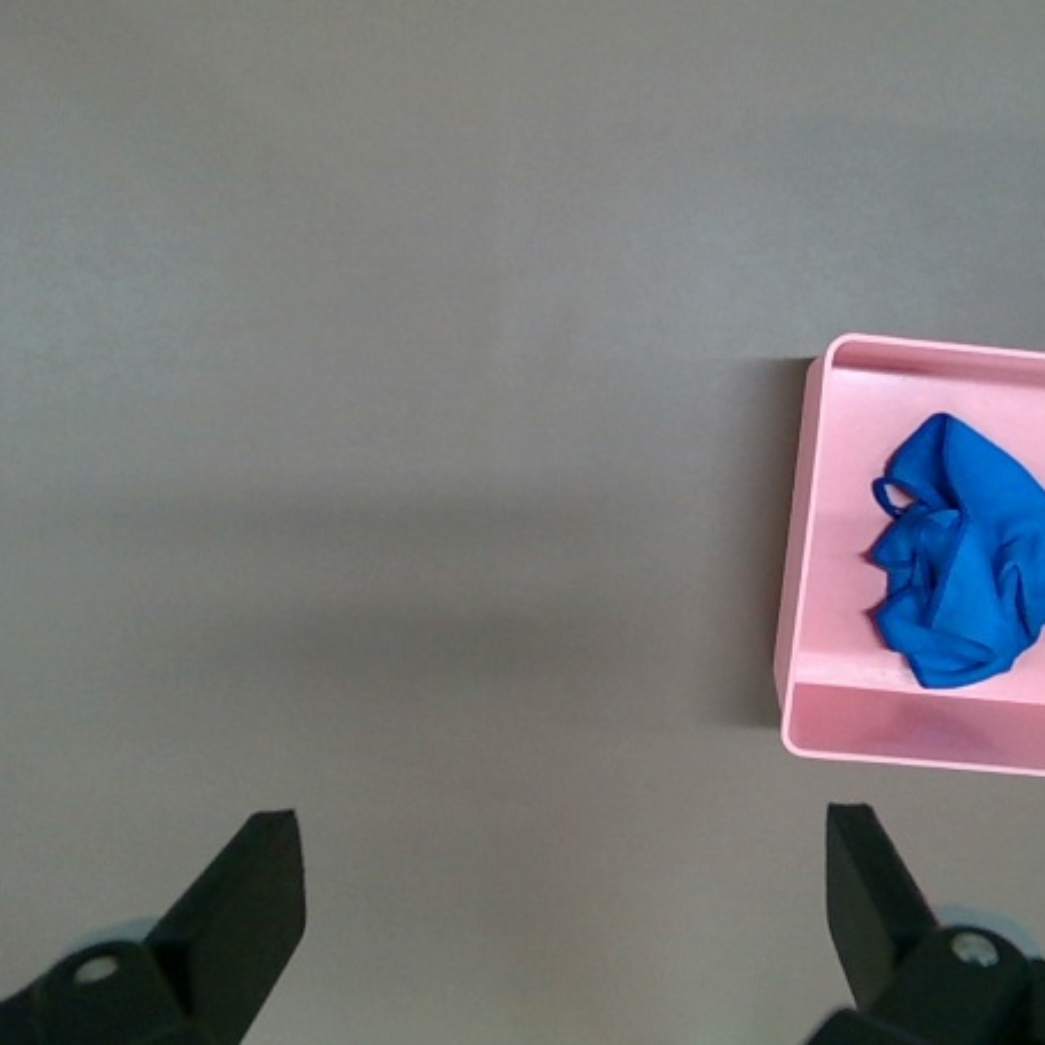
Query: From the camera, how far is the cloth near 972,554? No need to be exact.
Result: 550mm
Query: Would a 90mm slot accommodate the cloth near 972,554 widthwise?
Result: No
